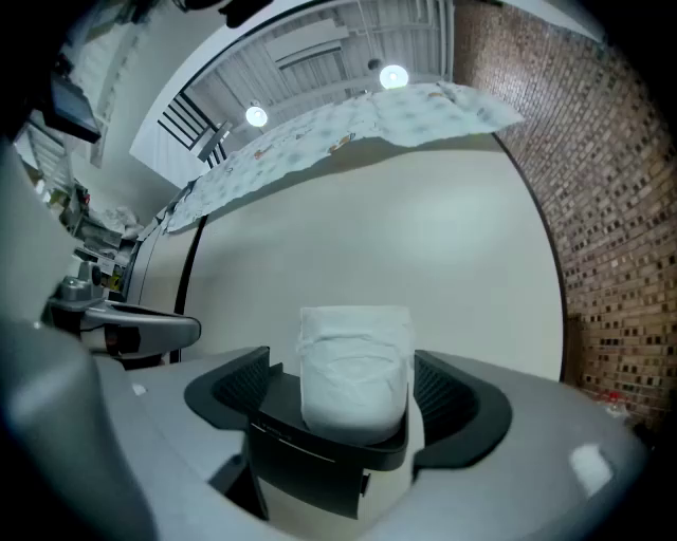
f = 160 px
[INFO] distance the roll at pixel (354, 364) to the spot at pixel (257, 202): 42.6 centimeters
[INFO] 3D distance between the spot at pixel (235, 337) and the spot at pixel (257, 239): 20.8 centimeters
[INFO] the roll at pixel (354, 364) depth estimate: 8.1 centimeters
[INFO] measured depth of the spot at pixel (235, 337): 26.8 centimeters
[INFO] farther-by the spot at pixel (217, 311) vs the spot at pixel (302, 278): 6.4 centimeters
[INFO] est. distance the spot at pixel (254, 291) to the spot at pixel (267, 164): 37.9 centimeters
